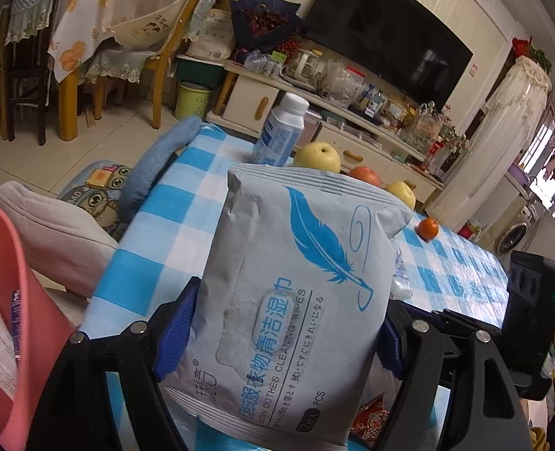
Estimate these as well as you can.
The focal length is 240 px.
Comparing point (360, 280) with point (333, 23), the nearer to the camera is point (360, 280).
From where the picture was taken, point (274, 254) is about 0.091 metres away.
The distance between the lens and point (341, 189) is 0.102 metres.
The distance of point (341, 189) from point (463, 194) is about 2.038 metres.
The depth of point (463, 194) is 1.485 metres.
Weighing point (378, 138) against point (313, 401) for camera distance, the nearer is point (313, 401).
